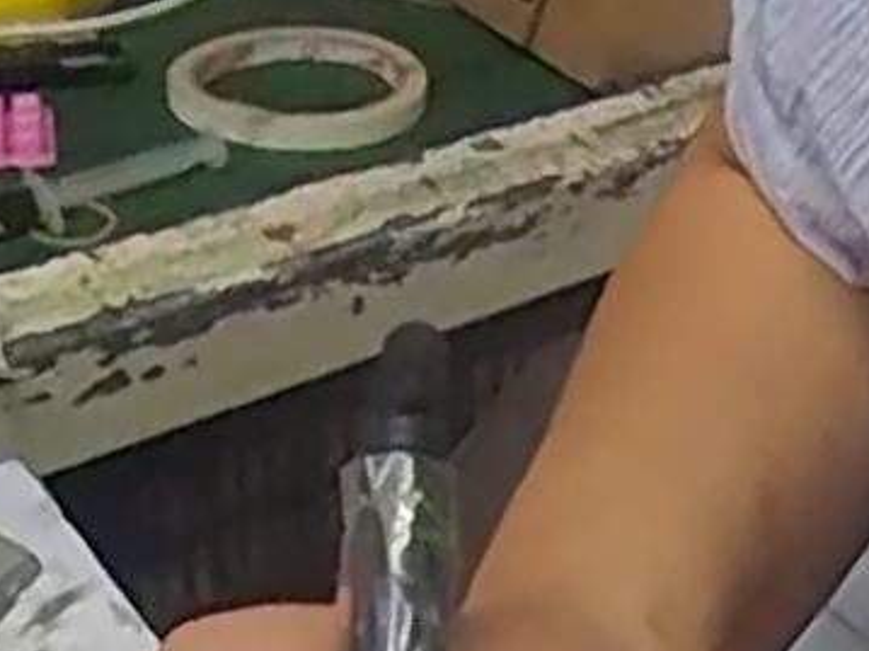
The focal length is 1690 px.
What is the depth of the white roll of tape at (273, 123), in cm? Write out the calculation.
Edges: (165, 89), (429, 89)
Physical span ≈ 10.3 cm
Apparent span = 429 - 165 = 264 px
Distance = focal length · physical span / apparent span = 1690 · 10.3 / 264 = 65.9 cm
